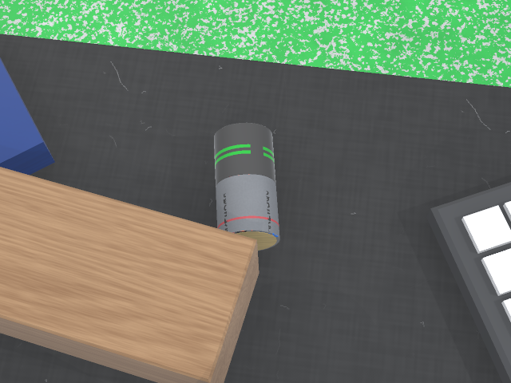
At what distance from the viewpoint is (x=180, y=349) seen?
283 millimetres

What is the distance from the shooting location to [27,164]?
0.35m

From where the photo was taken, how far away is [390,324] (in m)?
0.33

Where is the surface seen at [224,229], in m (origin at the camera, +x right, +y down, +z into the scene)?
(-0.013, 0.016, 0.324)

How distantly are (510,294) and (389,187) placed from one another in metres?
0.07

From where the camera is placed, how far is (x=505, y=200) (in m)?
0.34

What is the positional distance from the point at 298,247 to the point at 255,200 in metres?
0.03

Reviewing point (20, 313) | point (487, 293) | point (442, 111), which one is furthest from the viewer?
point (442, 111)

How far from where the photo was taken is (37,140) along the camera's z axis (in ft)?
1.13

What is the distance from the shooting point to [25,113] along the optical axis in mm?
350

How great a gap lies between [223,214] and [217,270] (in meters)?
0.04

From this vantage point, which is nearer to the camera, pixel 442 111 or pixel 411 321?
pixel 411 321

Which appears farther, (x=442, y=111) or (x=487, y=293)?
(x=442, y=111)

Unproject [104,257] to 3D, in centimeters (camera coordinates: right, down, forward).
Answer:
(-5.7, 2.5, 29.8)

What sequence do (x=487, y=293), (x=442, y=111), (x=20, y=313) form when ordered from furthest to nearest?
(x=442, y=111) > (x=487, y=293) > (x=20, y=313)

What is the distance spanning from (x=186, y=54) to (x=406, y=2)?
0.88 m

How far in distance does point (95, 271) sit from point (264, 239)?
0.238ft

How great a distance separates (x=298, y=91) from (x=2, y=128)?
0.14m

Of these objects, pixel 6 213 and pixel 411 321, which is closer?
pixel 6 213

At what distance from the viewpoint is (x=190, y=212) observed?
13.82 inches

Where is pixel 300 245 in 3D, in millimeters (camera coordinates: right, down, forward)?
(20, 23, 344)

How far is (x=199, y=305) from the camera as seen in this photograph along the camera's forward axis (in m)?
0.29

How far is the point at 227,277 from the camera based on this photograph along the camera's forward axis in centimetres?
29.4
